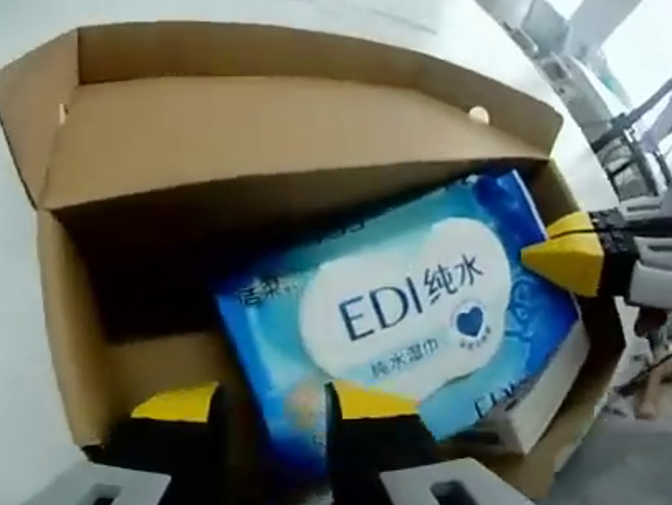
[request] Looking at this photo, is the spot at (465, 368) or the spot at (391, 9) farther from where the picture was taken?
[reply] the spot at (391, 9)
[request] Which sits in front relative to the camera, the spot at (199, 381) or the spot at (62, 199)?
[reply] the spot at (62, 199)
[request] I'm wondering how far the spot at (172, 134) is from the spot at (62, 199). A rough figure will do.
[reply] 0.05m
[request] Does the spot at (255, 141) lie beyond 0.05m of the camera?
[reply] yes
